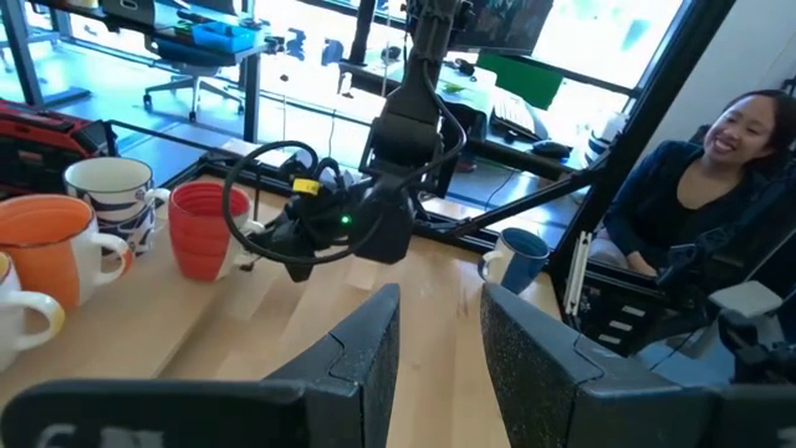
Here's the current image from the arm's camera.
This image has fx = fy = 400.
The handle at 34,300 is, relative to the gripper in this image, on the left.
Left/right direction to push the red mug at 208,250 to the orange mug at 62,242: left.
